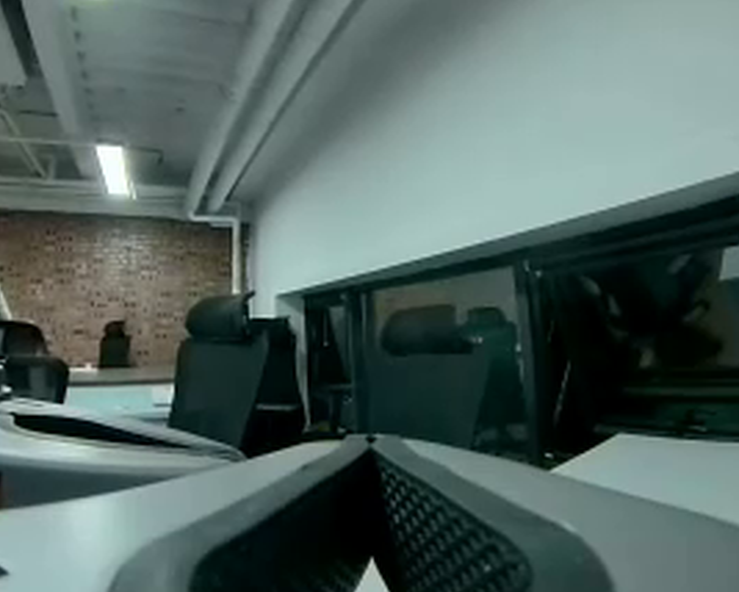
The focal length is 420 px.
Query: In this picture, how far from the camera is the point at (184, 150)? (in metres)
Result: 3.83 meters or so.
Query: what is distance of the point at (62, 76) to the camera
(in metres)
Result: Looks like 2.05 meters.
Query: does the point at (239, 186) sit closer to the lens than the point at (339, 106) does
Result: No
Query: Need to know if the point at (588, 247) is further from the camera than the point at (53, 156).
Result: No
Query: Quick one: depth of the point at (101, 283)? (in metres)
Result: Maybe 3.92 meters.
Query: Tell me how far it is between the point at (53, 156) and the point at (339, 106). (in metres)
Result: Approximately 3.06 meters.
